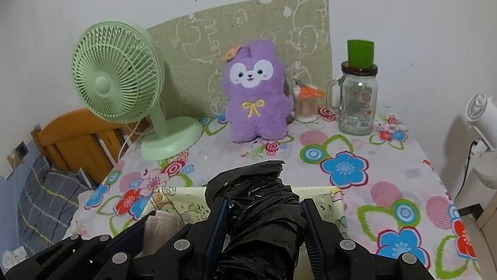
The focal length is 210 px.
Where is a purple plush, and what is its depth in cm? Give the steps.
Pixel: (258, 108)
Endpoints: (225, 93), (283, 88)
Apparent size = √((283 − 225)² + (93 − 88)²) = 58 px
Physical size ≈ 12.0 cm
Distance from the camera = focal length × physical size ÷ apparent size = 210 × 12.0 ÷ 58 = 43.4 cm
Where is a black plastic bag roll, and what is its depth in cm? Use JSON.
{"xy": [266, 223], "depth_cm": 8.9}
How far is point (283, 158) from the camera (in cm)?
38.1
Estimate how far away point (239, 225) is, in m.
0.101
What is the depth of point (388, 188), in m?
0.283
